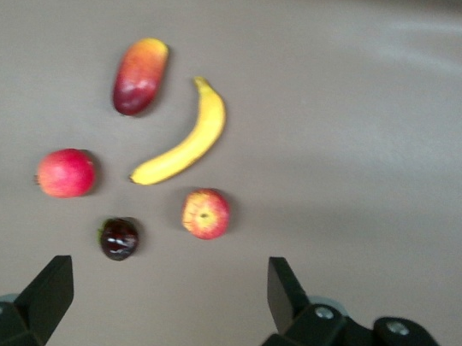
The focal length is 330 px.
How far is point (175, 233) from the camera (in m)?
0.527
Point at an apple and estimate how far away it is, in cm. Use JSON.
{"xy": [206, 209], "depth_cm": 46.3}
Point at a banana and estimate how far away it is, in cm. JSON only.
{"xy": [174, 161], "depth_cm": 48.7}
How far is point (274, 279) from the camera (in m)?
0.137
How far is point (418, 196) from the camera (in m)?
0.504
